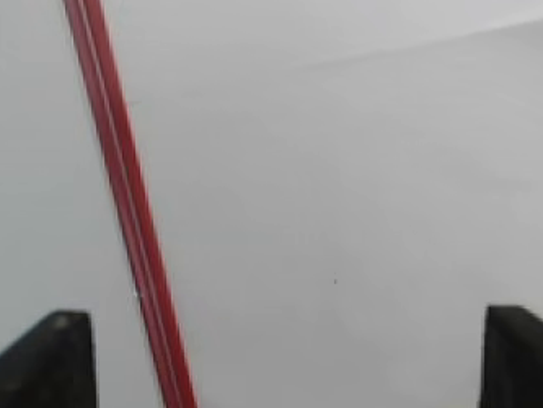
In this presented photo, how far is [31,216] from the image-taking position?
10.07 inches

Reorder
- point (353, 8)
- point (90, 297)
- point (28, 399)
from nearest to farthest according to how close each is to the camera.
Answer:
point (28, 399) < point (353, 8) < point (90, 297)

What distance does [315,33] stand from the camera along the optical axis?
23.7 cm

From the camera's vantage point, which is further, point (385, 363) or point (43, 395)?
point (385, 363)

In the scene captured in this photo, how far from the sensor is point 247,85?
24.3cm

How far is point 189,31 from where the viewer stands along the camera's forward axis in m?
0.238

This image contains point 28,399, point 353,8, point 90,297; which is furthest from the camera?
point 90,297

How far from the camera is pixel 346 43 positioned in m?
0.238

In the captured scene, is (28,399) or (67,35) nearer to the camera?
(28,399)

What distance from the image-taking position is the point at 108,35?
0.786 ft

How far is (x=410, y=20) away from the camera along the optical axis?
0.773ft

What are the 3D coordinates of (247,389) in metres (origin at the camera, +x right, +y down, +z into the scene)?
(-0.008, 0.062, 0.271)

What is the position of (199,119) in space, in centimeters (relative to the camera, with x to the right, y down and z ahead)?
(-2.2, -2.6, 24.6)

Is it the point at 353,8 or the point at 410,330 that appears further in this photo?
the point at 410,330

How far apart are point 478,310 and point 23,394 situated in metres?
0.194

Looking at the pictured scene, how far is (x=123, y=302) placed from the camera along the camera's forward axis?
263mm

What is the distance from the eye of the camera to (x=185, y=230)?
0.839 feet

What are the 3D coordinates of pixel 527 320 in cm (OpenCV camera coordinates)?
(3.6, 1.6, 11.1)

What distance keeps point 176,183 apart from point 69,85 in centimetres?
4.4

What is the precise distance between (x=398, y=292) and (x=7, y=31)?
14.6 centimetres

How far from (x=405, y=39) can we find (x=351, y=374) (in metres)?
0.111

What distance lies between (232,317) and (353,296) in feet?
0.132

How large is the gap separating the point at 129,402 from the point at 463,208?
0.129 m
